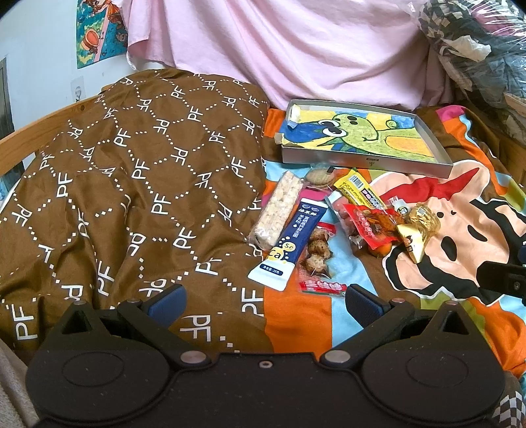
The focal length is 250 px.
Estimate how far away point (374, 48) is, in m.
0.497
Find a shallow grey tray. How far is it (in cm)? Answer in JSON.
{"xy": [293, 153], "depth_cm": 42.7}
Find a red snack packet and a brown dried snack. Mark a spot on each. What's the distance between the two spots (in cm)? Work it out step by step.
Red snack packet: at (375, 225), depth ~ 32.5 cm
Brown dried snack: at (318, 247), depth ~ 31.7 cm
Gap across the image ~ 9.1 cm
Depth gap = 32.5 - 31.7 = 0.8 cm
Total distance = sqrt(gap across the image**2 + depth gap**2) = sqrt(9.1**2 + 0.8**2) = 9.1 cm
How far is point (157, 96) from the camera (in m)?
0.388
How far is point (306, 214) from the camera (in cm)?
35.3
